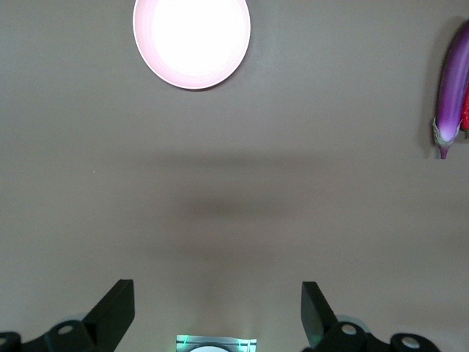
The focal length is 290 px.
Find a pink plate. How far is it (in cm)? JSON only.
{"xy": [193, 42], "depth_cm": 49.3}
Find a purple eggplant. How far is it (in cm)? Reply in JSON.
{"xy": [455, 77], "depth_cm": 48.5}
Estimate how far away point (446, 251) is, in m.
0.621
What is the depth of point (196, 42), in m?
0.493
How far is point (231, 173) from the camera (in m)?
0.570
